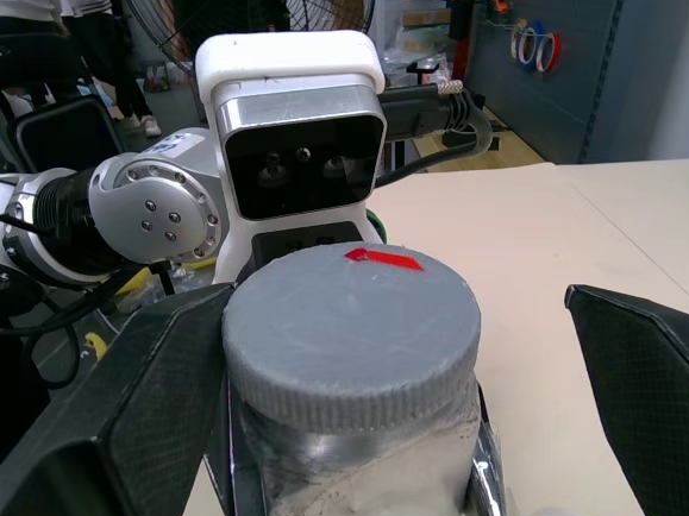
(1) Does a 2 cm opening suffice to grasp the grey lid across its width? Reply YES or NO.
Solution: NO
